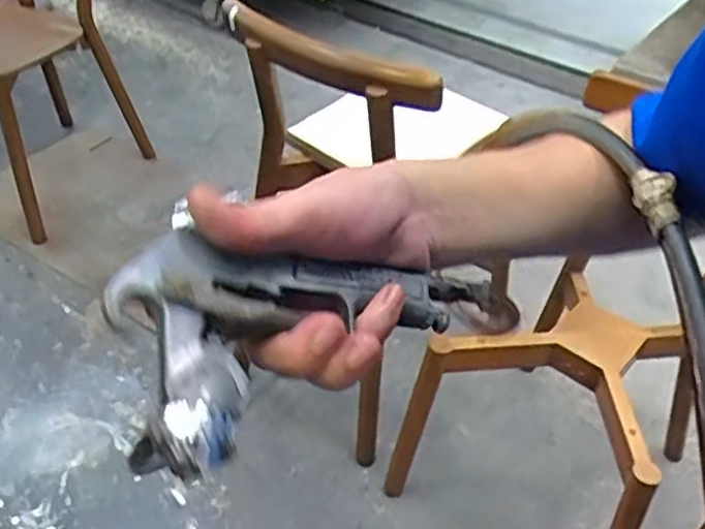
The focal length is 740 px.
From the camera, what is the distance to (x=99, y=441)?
1615 millimetres

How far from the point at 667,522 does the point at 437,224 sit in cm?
144.2

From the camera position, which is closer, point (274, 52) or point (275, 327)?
point (275, 327)

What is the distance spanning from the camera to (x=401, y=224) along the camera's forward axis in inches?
14.38

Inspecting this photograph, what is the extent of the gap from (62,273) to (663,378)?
59.44 inches

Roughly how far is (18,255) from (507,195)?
1925 mm

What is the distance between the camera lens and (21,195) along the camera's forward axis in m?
2.217

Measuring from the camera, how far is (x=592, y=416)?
1.799 metres

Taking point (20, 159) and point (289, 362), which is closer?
point (289, 362)

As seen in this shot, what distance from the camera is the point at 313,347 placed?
0.308 m

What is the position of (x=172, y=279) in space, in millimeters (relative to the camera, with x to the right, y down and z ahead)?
(-71, 6, 292)

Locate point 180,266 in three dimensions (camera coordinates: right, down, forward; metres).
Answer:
(-0.070, 0.001, 0.301)

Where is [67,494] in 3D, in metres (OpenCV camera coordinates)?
(-0.589, 0.476, 1.533)

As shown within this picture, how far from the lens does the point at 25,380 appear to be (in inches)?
69.48

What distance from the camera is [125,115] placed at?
109.27 inches

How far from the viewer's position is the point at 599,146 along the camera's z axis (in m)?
0.439

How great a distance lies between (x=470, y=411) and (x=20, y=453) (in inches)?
40.19

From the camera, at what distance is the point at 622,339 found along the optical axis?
133.4 cm

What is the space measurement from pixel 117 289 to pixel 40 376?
1.618m

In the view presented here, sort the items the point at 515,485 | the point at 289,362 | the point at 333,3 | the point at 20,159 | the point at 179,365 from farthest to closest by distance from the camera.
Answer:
1. the point at 333,3
2. the point at 20,159
3. the point at 515,485
4. the point at 289,362
5. the point at 179,365

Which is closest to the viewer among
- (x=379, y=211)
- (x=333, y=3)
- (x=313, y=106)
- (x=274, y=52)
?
(x=379, y=211)

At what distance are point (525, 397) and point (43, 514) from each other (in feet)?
3.699

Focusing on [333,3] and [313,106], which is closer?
[313,106]
